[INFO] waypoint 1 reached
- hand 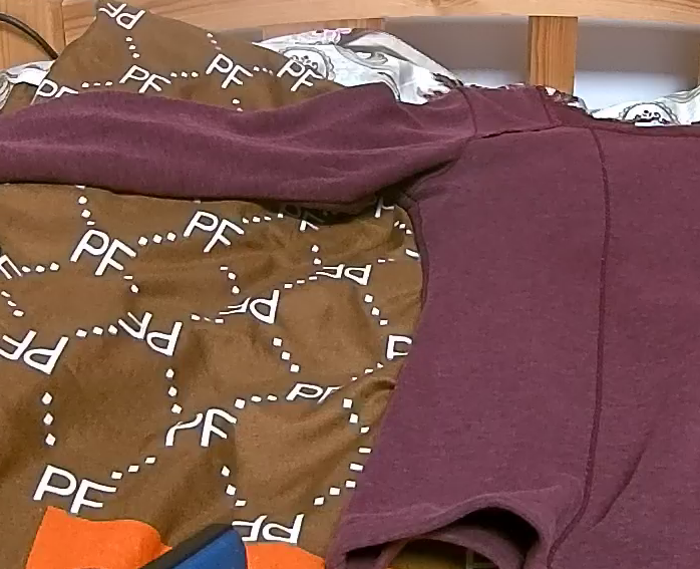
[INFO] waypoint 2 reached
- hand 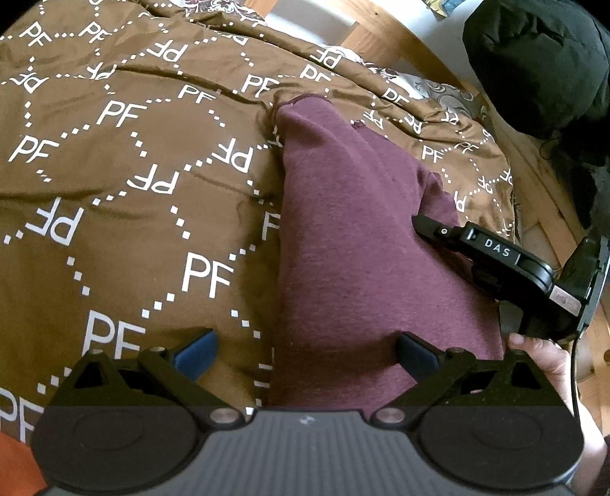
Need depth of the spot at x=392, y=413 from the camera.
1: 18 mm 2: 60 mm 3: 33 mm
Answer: 2
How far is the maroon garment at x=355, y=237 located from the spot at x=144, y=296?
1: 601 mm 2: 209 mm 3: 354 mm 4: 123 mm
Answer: 4
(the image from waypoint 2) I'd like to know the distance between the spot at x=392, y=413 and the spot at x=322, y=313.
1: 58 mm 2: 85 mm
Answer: 2
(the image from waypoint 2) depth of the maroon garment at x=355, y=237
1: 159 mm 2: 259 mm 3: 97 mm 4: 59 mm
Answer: 1
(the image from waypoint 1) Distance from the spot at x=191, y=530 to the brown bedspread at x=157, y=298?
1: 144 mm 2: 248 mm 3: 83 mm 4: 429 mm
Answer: 1
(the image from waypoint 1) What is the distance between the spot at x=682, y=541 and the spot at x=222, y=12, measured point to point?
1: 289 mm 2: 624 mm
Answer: 2
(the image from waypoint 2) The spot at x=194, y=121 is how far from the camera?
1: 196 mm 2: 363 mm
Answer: 1
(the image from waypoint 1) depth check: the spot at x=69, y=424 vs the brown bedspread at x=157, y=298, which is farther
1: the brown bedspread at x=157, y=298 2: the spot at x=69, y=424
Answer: 1
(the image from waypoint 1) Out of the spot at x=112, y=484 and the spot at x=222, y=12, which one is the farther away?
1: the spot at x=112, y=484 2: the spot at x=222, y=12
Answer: 2
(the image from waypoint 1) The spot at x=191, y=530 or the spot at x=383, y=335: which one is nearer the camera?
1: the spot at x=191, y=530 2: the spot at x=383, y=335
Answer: 1
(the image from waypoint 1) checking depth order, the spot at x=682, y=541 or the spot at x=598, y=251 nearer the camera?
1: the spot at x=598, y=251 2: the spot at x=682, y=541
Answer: 2
